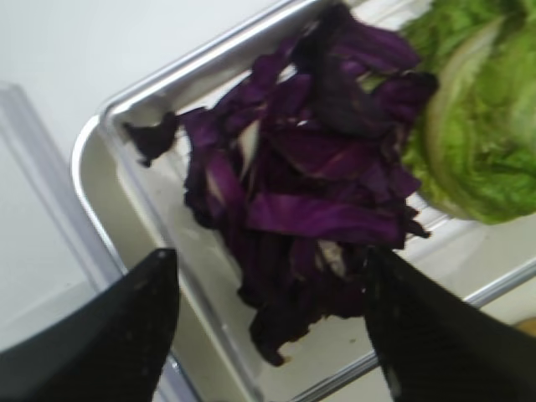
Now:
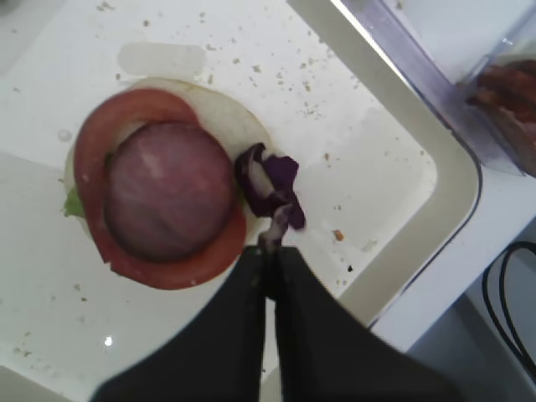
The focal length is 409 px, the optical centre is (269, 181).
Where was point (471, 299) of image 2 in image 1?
out of view
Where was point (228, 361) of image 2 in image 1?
on the gripper
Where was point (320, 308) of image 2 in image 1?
on the gripper
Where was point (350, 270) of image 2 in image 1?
out of view
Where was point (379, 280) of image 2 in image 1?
out of view
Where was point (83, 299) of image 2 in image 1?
out of view
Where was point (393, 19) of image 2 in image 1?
out of view
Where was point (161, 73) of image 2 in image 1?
out of view
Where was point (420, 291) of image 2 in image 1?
out of view
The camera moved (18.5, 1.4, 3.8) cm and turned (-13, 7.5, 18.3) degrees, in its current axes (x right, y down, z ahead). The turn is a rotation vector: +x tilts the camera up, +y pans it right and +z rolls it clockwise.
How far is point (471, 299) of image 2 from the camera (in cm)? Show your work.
Match in image 1: out of view, so can't triangulate
Estimated depth: about 43.2 cm
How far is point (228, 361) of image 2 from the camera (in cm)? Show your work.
Match in image 1: it moves with the camera, so can't triangulate
Estimated depth: about 6.3 cm
